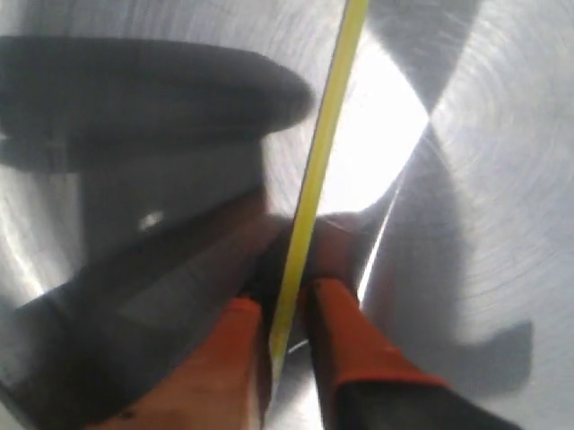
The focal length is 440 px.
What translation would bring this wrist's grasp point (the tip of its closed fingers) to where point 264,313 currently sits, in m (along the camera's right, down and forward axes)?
(-0.007, -0.006, -0.016)

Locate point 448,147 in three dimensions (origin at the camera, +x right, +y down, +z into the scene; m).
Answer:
(0.040, -0.012, 0.110)

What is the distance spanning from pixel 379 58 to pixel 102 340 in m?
0.10

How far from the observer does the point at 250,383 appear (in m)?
0.08

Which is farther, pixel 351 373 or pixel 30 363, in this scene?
pixel 30 363

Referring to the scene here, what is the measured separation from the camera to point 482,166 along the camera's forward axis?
111 millimetres

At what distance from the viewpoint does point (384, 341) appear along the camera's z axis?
0.08 m

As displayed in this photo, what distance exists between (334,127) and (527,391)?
0.09m

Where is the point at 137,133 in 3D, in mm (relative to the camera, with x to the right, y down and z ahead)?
(-36, -15, 109)

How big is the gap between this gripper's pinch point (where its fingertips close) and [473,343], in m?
0.05

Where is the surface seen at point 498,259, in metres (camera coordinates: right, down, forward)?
(0.055, 0.017, 0.116)

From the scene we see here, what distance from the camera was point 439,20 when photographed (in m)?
0.10

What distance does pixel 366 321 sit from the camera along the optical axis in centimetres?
9.2

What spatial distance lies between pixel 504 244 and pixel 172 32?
0.10 meters

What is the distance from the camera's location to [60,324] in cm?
11.7

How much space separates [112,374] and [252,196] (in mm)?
63

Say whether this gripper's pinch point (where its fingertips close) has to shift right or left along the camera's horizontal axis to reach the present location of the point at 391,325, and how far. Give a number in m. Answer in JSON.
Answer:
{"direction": "right", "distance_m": 0.027}

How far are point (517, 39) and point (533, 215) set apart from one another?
0.04m

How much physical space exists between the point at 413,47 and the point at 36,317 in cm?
11.6

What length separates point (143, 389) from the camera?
12.2cm

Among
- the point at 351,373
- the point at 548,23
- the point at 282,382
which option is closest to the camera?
the point at 351,373

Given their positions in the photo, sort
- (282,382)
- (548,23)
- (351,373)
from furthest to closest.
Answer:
(282,382) → (548,23) → (351,373)

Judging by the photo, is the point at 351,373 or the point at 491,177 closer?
the point at 351,373

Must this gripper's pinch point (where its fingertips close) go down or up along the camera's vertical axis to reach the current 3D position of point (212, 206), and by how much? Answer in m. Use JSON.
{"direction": "up", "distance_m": 0.031}

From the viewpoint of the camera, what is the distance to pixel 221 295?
0.12 metres

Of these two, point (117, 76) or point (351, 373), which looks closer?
point (351, 373)

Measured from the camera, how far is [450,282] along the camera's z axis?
11.8 cm
